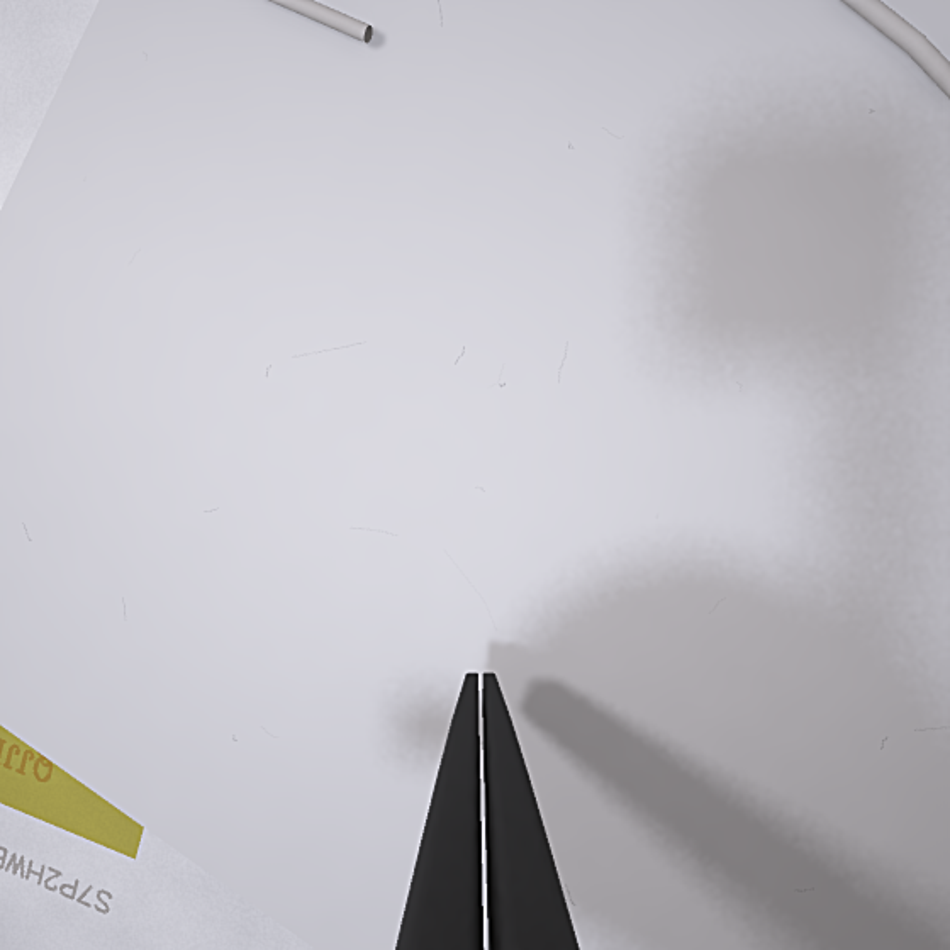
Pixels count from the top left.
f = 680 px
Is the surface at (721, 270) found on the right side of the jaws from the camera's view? Yep.
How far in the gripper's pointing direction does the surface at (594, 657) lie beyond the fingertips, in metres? The remaining forward travel before the fingers are even with the surface at (594, 657) is 0.008 metres.
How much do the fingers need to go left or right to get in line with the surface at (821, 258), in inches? The left-right offset of the surface at (821, 258) with respect to the end effector is 2.8 inches right.
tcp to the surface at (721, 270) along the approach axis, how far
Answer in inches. The along-axis distance from the fingertips to the surface at (721, 270) works out to 1.2 inches.
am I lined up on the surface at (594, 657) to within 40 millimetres Yep.
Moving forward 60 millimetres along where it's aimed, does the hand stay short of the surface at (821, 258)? Nope.
